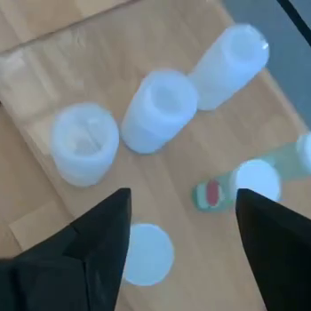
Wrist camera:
what depth is the green-tinted bottle at x=288, y=160 at
Reply in plain English.
18.2 cm from the camera.
In the photo, does the green-tinted bottle at x=288, y=160 appear to the left of the hand? Return a boolean.
False
